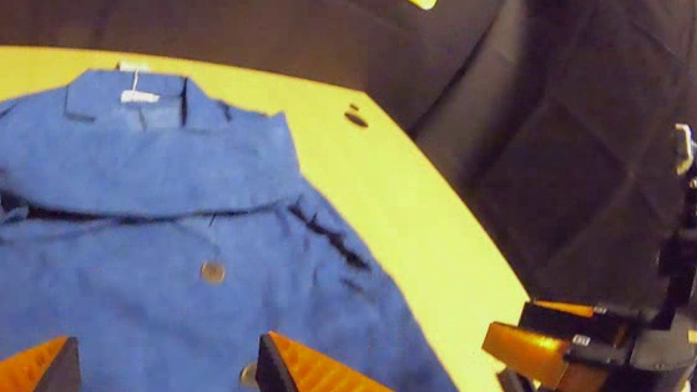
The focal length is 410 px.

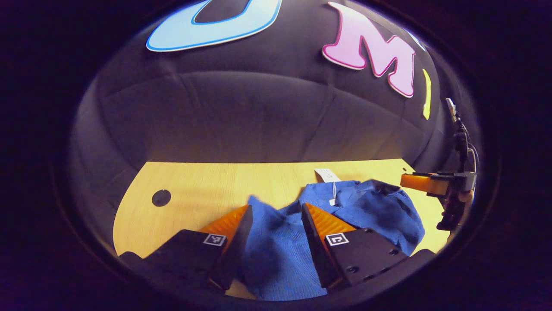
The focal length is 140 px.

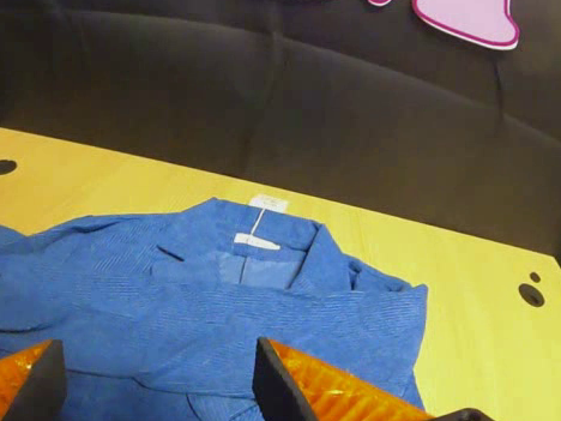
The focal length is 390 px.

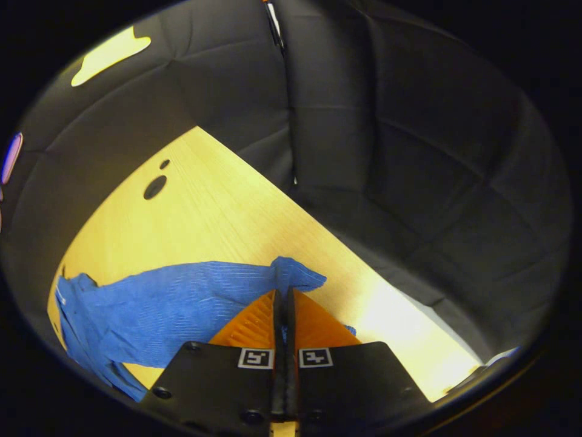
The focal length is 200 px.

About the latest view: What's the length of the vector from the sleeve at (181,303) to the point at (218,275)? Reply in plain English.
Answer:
My estimate is 52mm.
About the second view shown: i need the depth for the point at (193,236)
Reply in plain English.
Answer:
Somewhere near 70mm.
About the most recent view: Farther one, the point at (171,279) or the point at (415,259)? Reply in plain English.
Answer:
The point at (415,259) is more distant.
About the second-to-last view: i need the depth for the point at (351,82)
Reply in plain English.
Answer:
About 481mm from the camera.
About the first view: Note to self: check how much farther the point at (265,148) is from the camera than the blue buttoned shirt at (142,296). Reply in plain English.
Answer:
Around 224mm, I think.
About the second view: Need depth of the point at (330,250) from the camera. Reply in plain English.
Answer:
62mm.
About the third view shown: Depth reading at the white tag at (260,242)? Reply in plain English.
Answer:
Its depth is about 455mm.
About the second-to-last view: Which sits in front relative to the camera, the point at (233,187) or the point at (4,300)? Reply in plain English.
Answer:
The point at (4,300) sits closer.
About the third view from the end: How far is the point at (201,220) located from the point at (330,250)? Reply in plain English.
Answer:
278mm or so.
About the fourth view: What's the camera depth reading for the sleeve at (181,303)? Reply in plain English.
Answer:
I'd say 149mm.
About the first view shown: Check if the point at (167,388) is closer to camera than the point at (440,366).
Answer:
yes
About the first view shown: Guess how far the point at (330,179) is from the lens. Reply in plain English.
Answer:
555mm from the camera.
